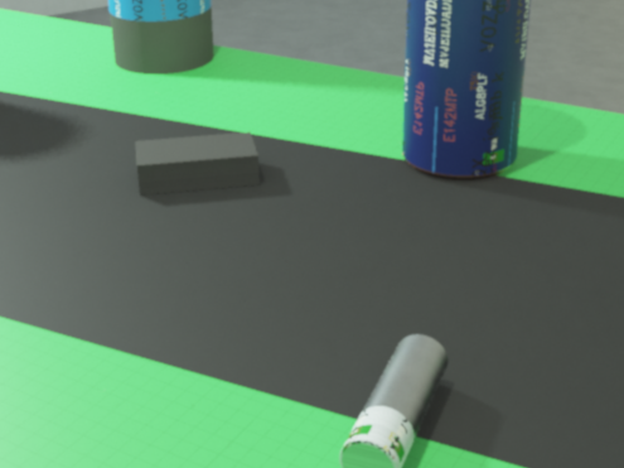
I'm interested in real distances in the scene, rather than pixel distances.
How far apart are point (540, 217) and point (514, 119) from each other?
0.065 metres

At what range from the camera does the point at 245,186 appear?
0.580m

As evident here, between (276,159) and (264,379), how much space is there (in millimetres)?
220

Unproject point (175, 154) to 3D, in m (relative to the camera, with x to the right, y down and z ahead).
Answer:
(-0.076, -0.044, 0.574)

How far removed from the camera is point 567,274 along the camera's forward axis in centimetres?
49.1

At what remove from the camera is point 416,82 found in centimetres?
56.9

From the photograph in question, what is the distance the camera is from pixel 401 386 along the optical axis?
378mm

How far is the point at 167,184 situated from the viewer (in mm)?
571

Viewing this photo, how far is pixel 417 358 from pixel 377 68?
2564mm

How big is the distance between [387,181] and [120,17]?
272 millimetres

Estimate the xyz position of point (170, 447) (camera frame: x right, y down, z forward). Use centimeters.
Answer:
(-5.2, 7.9, 38.1)

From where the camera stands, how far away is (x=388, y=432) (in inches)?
14.05

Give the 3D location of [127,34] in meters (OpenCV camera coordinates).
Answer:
(-0.134, -0.145, 0.745)

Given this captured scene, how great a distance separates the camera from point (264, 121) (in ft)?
2.190

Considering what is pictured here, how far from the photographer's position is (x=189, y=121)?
66.9 cm

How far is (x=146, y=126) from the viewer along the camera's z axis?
2.171ft
